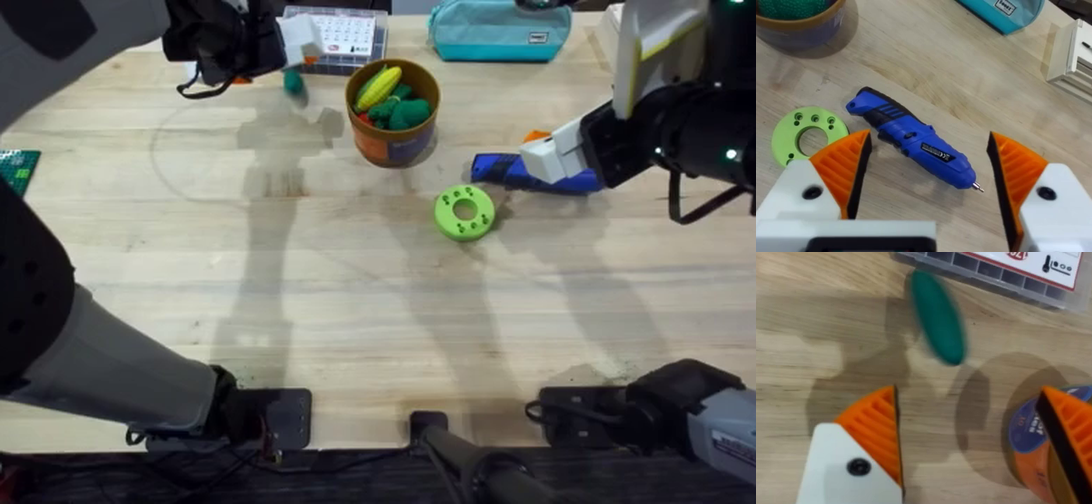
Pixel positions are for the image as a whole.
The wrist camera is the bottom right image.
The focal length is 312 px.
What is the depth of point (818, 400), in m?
0.284
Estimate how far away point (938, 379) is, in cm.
31.1
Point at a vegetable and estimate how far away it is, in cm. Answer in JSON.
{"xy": [938, 317], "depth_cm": 25.8}
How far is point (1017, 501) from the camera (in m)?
0.347
